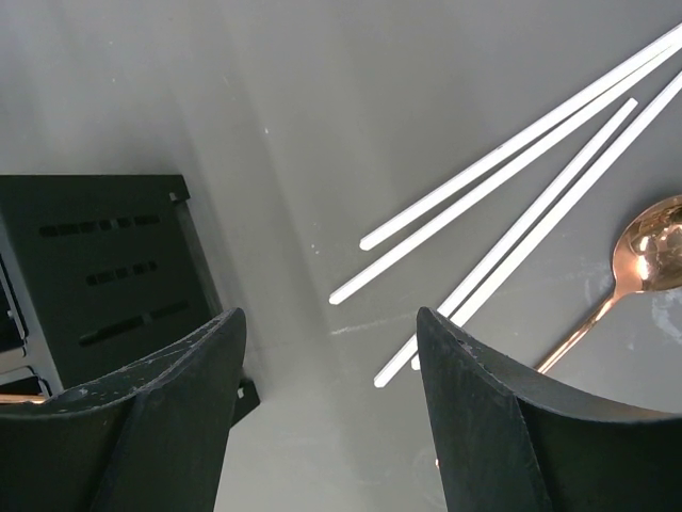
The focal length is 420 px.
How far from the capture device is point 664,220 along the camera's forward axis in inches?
7.11

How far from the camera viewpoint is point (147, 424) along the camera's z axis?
0.071 m

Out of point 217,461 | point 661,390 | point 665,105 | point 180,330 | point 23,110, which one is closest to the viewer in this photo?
point 217,461

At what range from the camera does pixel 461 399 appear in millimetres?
97

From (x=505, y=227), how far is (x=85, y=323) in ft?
0.775

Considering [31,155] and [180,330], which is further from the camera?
[31,155]

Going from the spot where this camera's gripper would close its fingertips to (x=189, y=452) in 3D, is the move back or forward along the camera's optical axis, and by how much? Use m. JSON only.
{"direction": "back", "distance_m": 0.058}

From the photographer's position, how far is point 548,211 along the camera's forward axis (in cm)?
21.8

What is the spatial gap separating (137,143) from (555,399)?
34.9 cm

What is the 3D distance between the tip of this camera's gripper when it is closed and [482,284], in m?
0.124

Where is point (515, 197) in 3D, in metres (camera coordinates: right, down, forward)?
(0.094, -0.033, 0.224)

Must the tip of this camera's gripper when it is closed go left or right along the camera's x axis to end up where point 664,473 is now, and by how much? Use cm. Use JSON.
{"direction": "right", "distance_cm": 3.7}

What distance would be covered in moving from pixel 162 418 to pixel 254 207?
23.1cm

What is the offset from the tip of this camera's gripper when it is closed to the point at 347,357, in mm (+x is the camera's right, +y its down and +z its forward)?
(8, 47, 137)

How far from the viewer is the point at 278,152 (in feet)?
0.918

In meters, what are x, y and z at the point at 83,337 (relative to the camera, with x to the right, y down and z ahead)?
(-0.139, 0.042, 0.224)

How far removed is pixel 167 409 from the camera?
7.9 centimetres

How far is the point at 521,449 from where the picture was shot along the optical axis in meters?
0.066

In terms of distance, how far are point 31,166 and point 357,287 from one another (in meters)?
0.348

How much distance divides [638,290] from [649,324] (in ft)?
0.068

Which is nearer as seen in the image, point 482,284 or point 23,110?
point 482,284

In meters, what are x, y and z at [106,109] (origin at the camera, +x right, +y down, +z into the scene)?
(-0.194, -0.124, 0.340)

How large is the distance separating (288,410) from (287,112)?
0.704 ft

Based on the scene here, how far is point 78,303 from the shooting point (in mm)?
226

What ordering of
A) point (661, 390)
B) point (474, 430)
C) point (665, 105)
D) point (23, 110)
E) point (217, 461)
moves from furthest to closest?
point (23, 110), point (661, 390), point (665, 105), point (217, 461), point (474, 430)

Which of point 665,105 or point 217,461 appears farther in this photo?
point 665,105

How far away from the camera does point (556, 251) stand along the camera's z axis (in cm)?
22.0
